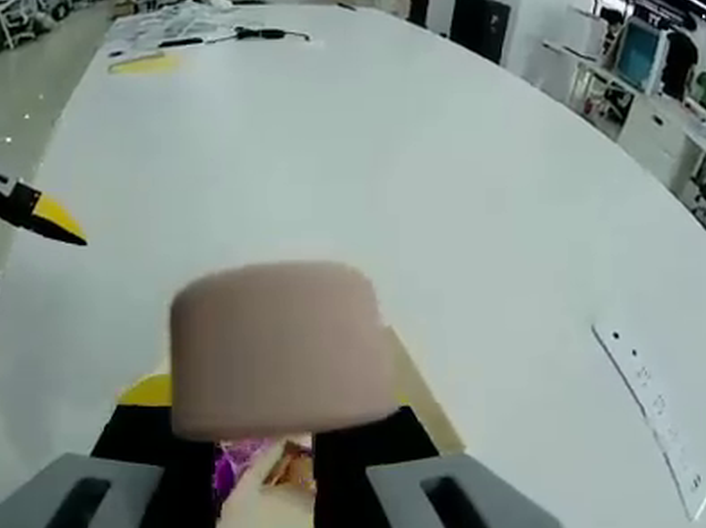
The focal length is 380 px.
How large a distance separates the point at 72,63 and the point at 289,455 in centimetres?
432.8

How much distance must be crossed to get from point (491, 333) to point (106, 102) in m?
0.70

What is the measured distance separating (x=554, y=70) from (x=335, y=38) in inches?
95.75

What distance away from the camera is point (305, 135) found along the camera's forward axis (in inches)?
20.70

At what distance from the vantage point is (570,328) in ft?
1.16

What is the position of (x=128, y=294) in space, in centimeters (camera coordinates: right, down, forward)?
(-19.5, 3.3, 29.2)

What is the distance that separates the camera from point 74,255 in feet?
1.00

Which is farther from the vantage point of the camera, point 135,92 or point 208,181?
point 135,92

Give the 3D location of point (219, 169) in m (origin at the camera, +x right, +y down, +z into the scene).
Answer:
(-0.165, -0.118, 0.439)

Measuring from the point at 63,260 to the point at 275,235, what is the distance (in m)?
0.22

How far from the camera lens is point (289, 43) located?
870 millimetres

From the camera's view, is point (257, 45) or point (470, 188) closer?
point (470, 188)

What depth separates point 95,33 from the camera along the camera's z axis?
3510 millimetres

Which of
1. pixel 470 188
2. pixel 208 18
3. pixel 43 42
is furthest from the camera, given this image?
pixel 43 42

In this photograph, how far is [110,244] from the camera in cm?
32.3

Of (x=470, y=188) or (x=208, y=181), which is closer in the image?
(x=208, y=181)

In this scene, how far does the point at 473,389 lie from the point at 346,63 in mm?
766

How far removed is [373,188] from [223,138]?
8.87 inches

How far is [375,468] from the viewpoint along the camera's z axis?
0.07m

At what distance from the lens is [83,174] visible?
1.271 ft

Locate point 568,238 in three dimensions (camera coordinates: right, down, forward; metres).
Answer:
(0.299, -0.021, 0.459)

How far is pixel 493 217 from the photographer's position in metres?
0.46

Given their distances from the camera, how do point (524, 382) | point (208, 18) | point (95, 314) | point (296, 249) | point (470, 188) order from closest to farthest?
point (95, 314) < point (524, 382) < point (296, 249) < point (470, 188) < point (208, 18)
